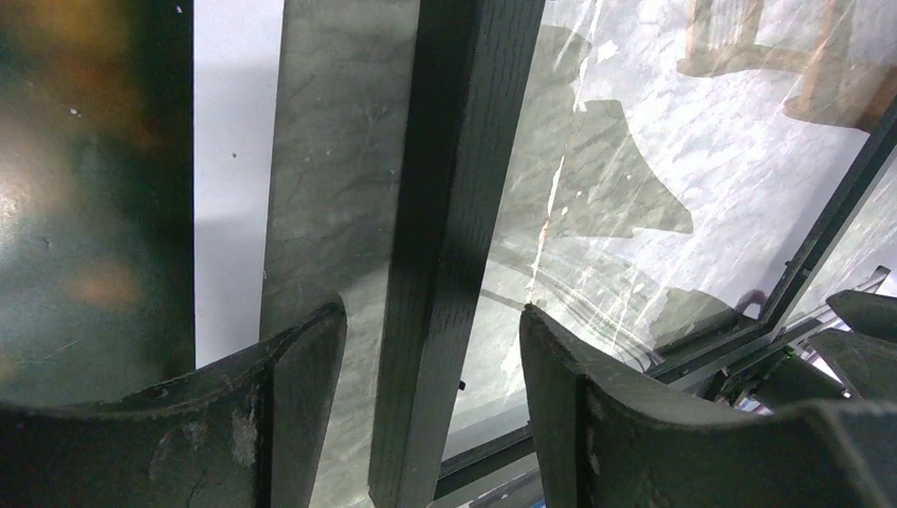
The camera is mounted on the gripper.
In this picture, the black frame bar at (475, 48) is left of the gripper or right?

right

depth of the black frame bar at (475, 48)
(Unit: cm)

10.6 centimetres

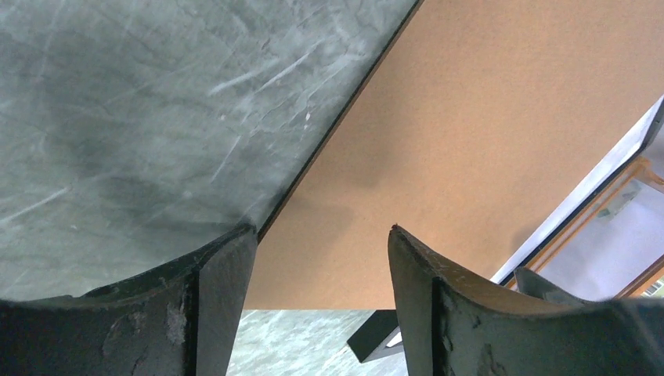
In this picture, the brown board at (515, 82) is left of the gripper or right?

right

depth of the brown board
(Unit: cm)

18.3 centimetres

